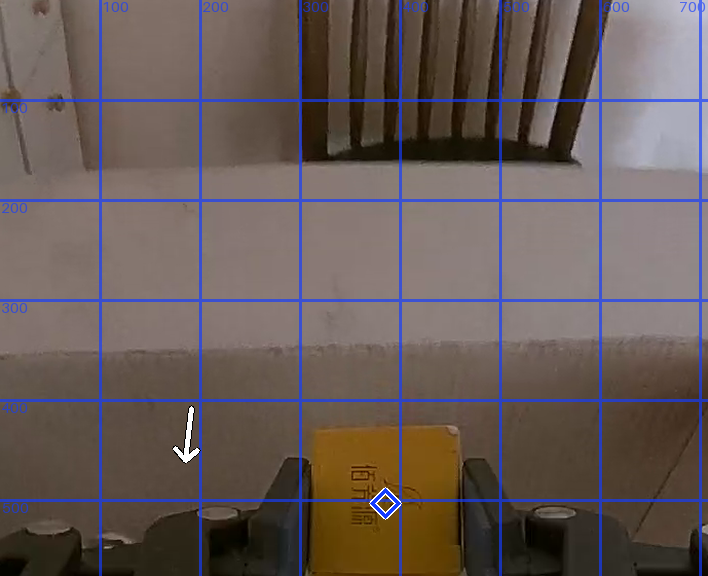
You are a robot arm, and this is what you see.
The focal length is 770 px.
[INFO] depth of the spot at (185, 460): 23.2 cm
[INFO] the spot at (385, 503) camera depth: 12.5 cm
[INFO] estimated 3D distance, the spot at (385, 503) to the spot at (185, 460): 12.3 cm
